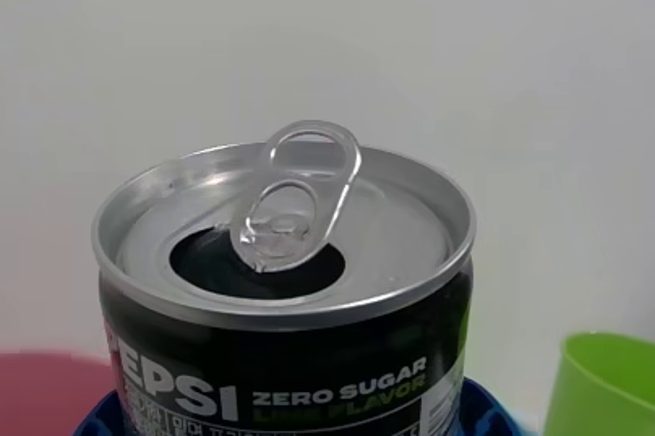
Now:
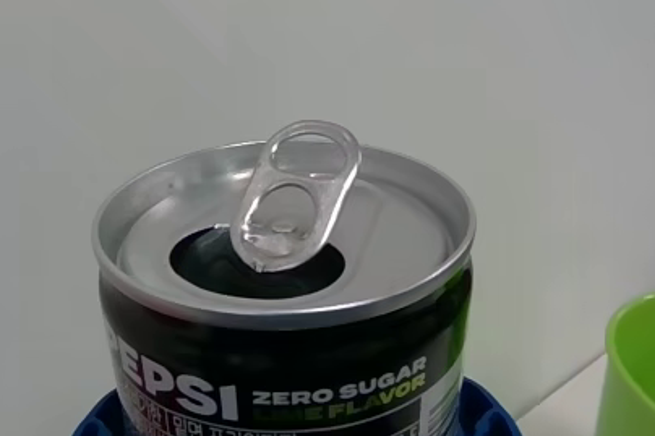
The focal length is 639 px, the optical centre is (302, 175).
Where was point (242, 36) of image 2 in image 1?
[386, 116]
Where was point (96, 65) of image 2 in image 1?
[319, 114]
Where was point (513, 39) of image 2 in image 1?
[528, 154]
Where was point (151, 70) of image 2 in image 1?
[341, 123]
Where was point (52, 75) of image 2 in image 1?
[300, 114]
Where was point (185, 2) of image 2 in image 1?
[365, 92]
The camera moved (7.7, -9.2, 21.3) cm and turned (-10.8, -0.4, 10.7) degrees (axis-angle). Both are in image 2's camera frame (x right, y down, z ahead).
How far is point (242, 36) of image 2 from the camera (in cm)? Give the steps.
In image 1: (386, 116)
Lens distortion: small
With the camera's turn undone = (386, 116) rotated by (10.8, 0.4, -10.7) degrees = (369, -24)
Shift in x = 369 - 242 = 127 px
Pixels from centre = 369 - 302 = 67 px
Depth = (focal length * move right - pixels from centre * move ahead) / shift = (639 * 7.7 - 67 * 21.3) / 127 = (4920.3 - 1427.1) / 127 = 3493.2 / 127 = 27.5 cm
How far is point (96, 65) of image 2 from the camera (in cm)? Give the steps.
In image 1: (319, 114)
Lens distortion: small
With the camera's turn undone = (319, 114) rotated by (10.8, 0.4, -10.7) degrees = (301, -13)
Shift in x = 301 - 96 = 205 px
Pixels from centre = 301 - 302 = -1 px
Depth = (focal length * move right - pixels from centre * move ahead) / shift = (639 * 7.7 - (-1) * 21.3) / 205 = (4920.3 - (-21.3)) / 205 = 4941.6 / 205 = 24.1 cm
